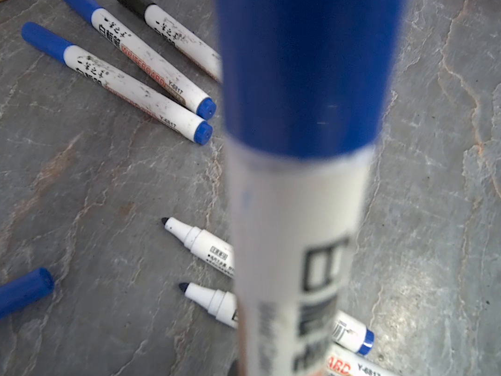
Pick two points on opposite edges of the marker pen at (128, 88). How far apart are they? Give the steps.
Actual size ≈ 14.0 cm
Endpoints: (23, 25), (210, 137)
Size in pixels = √((210 - 23)² + (137 - 25)²) = 218 px
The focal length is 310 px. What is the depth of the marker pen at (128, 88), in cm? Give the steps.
Distance = focal length × actual size / size in pixels = 310 × 14.0 / 218 = 19.9 cm
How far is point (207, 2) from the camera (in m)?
0.24
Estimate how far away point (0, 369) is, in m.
0.15
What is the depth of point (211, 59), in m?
0.20
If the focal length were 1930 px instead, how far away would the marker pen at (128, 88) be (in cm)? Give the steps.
Distance = focal length × actual size / size in pixels = 1930 × 14.0 / 218 = 123.9 cm
